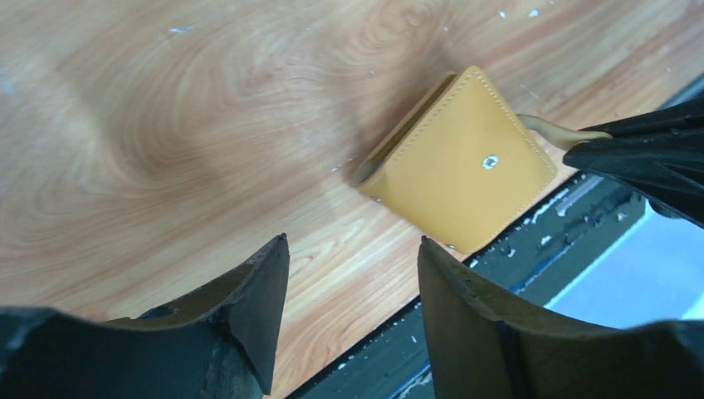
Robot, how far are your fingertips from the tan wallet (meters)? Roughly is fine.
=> 0.07 meters
